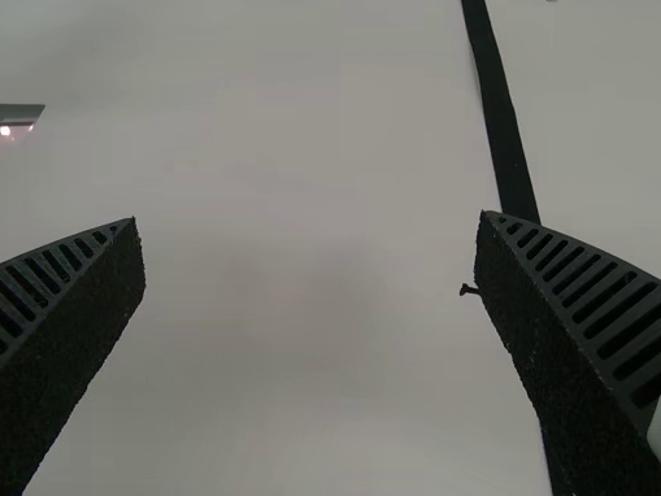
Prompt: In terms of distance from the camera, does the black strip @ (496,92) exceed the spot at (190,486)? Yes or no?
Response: Yes.

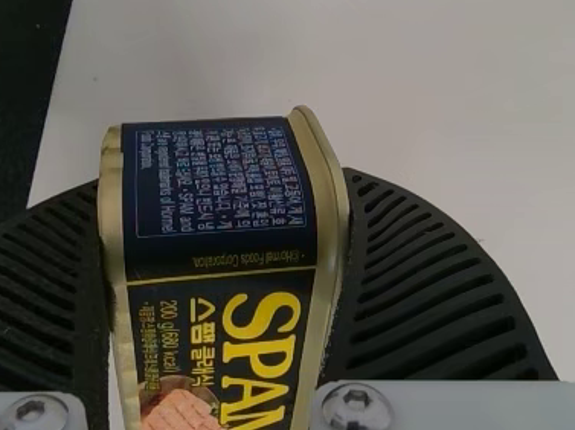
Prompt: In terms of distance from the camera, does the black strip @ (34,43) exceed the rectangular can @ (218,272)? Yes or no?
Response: Yes.

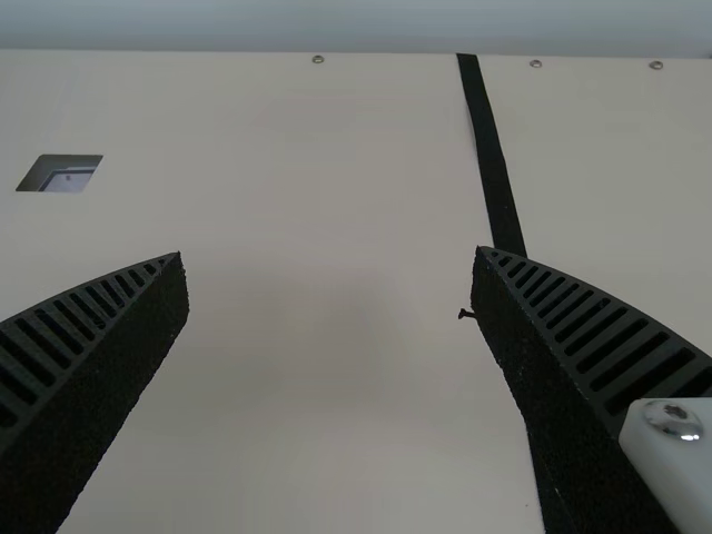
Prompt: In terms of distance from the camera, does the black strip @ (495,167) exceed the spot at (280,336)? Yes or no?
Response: Yes.

